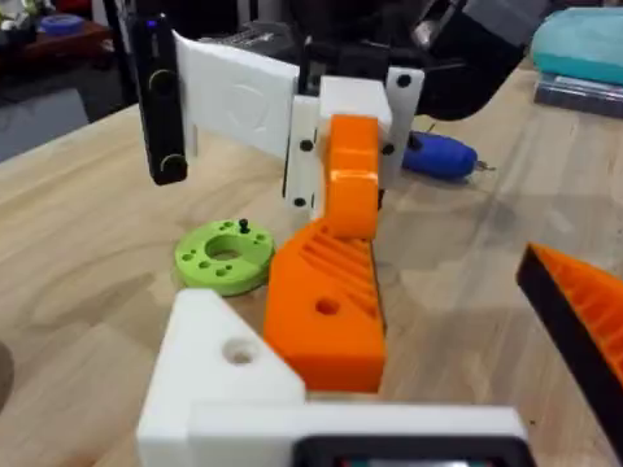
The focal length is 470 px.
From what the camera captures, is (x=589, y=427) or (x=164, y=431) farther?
(x=589, y=427)

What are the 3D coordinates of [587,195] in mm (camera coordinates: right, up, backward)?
(311, 43, -541)

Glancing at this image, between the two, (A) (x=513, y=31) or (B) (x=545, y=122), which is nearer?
(A) (x=513, y=31)

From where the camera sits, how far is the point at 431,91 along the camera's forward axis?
333mm

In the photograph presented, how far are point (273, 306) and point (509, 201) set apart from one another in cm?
44.2

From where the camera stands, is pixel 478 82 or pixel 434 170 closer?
pixel 478 82

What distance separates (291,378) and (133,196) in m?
0.446

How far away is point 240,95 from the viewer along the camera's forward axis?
294 mm

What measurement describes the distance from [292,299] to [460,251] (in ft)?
1.094

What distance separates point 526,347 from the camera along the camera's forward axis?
367 mm

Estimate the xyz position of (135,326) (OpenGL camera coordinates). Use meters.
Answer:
(-0.140, -0.074, -0.374)

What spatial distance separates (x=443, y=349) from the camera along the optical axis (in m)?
0.363

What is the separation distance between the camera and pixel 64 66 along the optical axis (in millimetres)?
1449

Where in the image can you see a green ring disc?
[225, 253]

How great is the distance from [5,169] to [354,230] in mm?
547

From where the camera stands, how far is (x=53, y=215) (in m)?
0.489

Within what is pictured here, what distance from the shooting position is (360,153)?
0.194 metres

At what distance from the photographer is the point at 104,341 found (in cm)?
36.0
